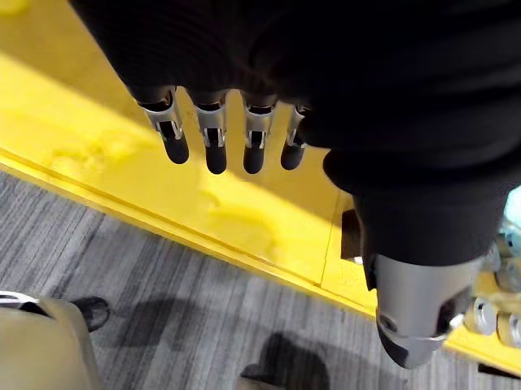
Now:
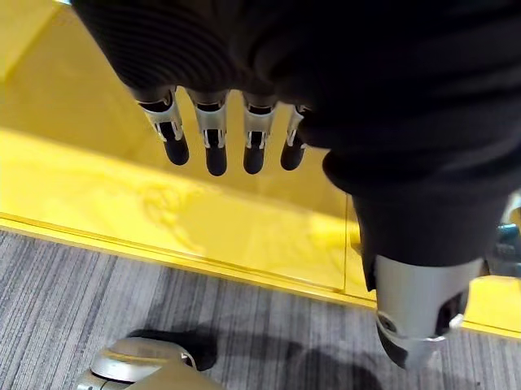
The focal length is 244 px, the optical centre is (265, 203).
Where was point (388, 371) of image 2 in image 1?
[335, 361]
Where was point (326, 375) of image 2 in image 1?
[284, 358]
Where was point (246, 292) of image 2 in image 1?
[225, 275]
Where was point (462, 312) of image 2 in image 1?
on the gripper
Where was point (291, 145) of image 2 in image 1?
on the gripper
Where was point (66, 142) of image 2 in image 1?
[86, 99]
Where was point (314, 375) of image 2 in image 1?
[274, 357]
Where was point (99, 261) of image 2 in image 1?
[85, 222]
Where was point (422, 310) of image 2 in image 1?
on the gripper
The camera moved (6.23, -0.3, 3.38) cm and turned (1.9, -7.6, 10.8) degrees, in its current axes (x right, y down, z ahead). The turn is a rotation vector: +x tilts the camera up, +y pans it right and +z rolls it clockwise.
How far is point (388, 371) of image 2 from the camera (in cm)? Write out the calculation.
In image 1: (335, 361)
Lens distortion: small
Without the rotation = (335, 361) rotated by (-1.9, 7.6, -10.8) degrees = (406, 362)
Shift in x = 406 - 388 = 18 px
Pixels from centre = 406 - 265 = 141 px
Depth = (focal length * move right - pixels from centre * move ahead) / shift = (244 * 6.23 - 141 * 3.38) / 18 = (1520.12 - 476.58) / 18 = 1043.54 / 18 = 58.0 cm
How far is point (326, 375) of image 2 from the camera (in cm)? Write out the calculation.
In image 1: (284, 358)
Lens distortion: small
Without the rotation = (284, 358) rotated by (-1.9, 7.6, -10.8) degrees = (349, 364)
Shift in x = 349 - 326 = 23 px
Pixels from centre = 349 - 265 = 84 px
Depth = (focal length * move right - pixels from centre * move ahead) / shift = (244 * 6.23 - 84 * 3.38) / 23 = (1520.12 - 283.92) / 23 = 1236.2 / 23 = 53.7 cm
